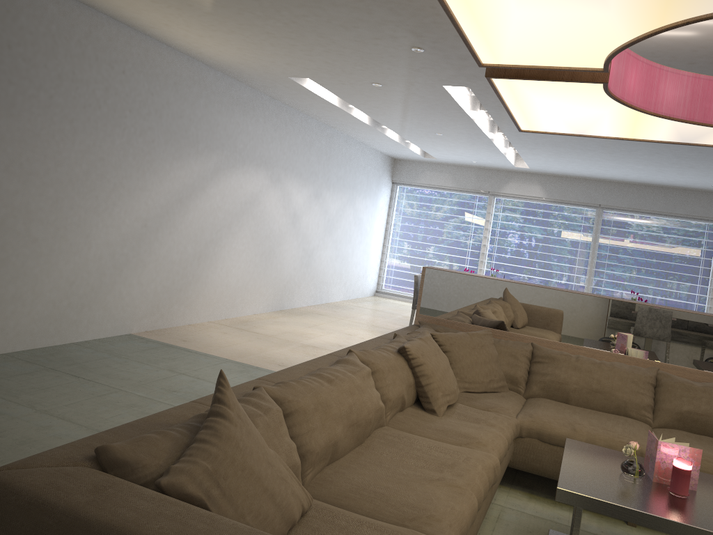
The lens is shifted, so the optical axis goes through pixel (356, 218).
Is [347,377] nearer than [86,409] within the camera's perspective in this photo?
Yes

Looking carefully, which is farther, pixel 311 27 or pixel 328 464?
pixel 311 27

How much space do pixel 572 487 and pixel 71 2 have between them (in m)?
4.28

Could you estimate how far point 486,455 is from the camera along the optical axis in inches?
96.7

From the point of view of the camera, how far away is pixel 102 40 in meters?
4.62

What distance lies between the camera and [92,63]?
456 cm

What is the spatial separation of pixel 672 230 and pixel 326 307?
552 cm

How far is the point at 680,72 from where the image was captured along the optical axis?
9.01 ft

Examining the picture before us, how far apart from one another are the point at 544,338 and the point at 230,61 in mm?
3558

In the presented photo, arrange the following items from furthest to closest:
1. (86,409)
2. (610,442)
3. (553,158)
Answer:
(553,158)
(86,409)
(610,442)

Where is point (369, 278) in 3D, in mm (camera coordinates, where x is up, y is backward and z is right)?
(-1035, -10760, 225)

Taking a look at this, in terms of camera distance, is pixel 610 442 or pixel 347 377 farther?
pixel 610 442

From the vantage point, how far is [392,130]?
801 centimetres

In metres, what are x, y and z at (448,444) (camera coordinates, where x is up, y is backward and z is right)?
(-0.92, -2.53, 0.38)

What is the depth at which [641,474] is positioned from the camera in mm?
2370

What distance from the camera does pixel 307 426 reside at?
2.00 meters

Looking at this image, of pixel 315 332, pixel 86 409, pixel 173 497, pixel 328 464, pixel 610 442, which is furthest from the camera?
pixel 315 332

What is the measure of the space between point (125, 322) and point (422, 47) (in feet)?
11.0

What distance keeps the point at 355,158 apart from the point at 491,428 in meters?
6.91

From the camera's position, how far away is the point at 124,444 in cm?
139

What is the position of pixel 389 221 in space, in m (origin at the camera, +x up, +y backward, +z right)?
(-0.04, -11.21, 0.60)

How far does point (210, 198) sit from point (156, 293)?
1.10m

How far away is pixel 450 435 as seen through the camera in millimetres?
2631
